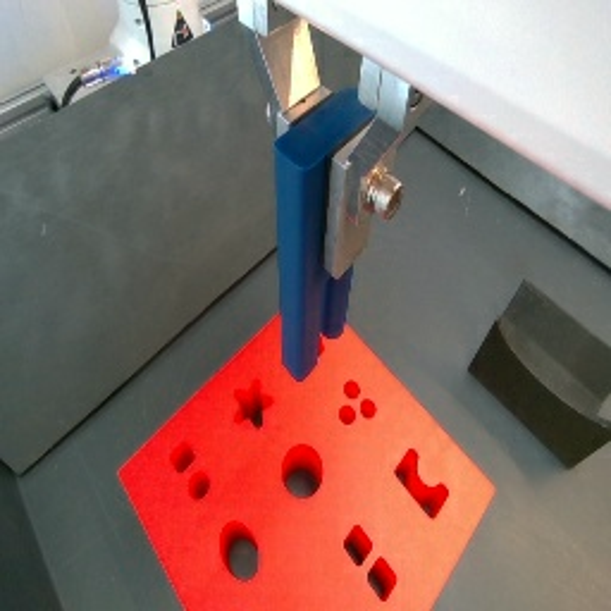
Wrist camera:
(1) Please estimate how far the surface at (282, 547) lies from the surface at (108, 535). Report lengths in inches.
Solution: about 6.7 in
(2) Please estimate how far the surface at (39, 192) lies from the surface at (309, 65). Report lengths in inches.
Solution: about 13.3 in
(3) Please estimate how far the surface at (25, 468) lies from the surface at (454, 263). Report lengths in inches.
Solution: about 20.4 in
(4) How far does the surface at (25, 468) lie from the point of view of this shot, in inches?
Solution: about 14.3 in
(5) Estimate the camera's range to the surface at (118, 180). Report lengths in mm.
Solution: about 389 mm
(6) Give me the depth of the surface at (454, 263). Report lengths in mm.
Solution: about 492 mm
